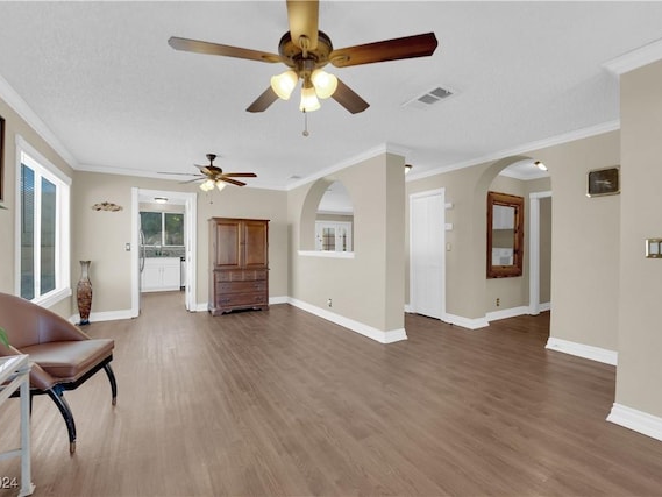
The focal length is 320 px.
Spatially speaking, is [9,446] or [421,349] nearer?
[9,446]

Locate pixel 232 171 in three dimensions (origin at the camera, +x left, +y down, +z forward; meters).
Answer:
(1.65, -1.28, 5.22)

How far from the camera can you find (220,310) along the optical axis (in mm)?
5459

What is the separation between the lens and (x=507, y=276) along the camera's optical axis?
5.22 m

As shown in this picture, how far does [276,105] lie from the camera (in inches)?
109

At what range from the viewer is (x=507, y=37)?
1912 millimetres

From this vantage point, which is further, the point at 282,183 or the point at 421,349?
the point at 282,183

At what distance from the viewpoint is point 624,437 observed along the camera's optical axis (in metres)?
2.06

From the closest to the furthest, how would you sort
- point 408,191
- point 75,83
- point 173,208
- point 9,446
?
1. point 9,446
2. point 75,83
3. point 408,191
4. point 173,208

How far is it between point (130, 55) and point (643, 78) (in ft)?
11.1

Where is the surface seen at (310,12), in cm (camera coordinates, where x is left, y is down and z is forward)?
(9, -99, 132)

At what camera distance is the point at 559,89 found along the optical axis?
2548 millimetres

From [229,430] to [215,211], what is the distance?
15.2 ft

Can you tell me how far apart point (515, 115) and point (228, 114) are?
9.00 feet

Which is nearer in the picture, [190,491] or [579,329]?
[190,491]

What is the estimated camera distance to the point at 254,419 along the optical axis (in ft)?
7.25

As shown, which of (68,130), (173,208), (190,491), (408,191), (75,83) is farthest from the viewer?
(173,208)

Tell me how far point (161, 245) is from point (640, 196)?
9025mm

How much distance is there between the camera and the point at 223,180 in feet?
14.7

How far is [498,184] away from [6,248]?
6125mm

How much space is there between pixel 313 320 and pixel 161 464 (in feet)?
11.2

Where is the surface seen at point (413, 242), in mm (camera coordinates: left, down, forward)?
(-1457, -102, 5630)

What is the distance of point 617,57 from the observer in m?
2.13
